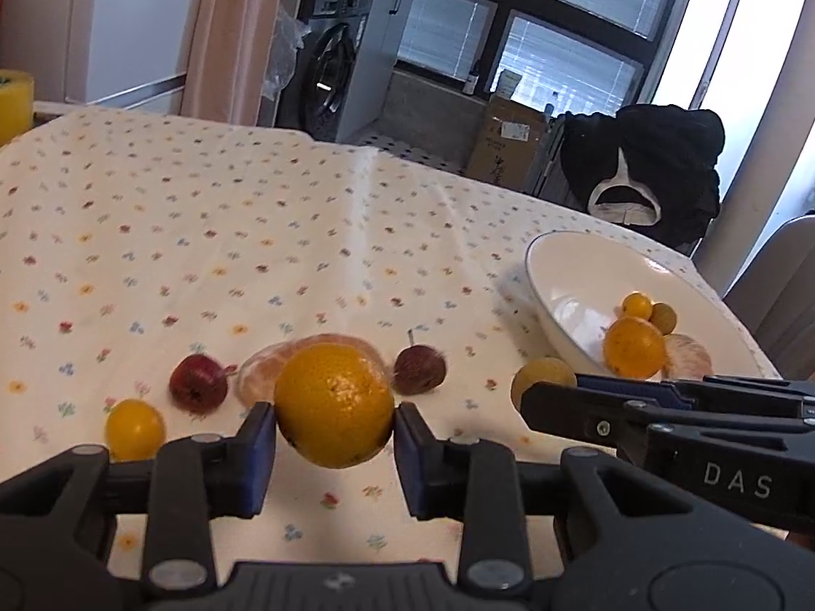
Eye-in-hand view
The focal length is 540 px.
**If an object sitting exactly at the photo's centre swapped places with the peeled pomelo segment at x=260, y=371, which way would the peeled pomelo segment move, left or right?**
Right.

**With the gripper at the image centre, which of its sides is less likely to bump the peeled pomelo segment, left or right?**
Right.

